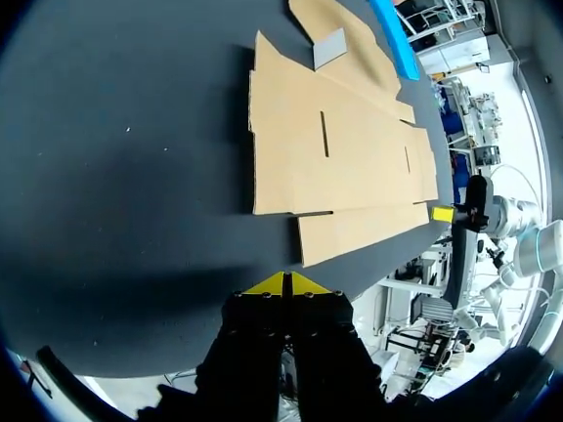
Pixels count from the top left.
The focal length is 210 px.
- I'd like the distance from the camera to the point at [232, 112]. I need it in centimeters. Digits only.
= 12.6
- Can you tell how far the point at [140, 321] is from the camera (centimeters)? Digits only.
= 9.0
- Which one is closer up, the point at [315, 308] or the point at [419, 51]?
= point at [315, 308]
- What's the as-the-crow-flies distance from the point at [181, 293] to the point at [419, 51] (centimeters)? Digits only.
= 421.6
- What's the distance to the point at [130, 305] from the camera position (centimeters)? Digits only.
= 8.8
- Give me the depth of the point at [181, 293]. I need it in centimeters. Digits only.
= 10.7
- distance from the point at [130, 305] to the point at [232, 112] (centimeters)? Digits only.
= 14.0
- How far from the camera would you say the point at [250, 226] is (centimeters)? Digits only.
= 13.3
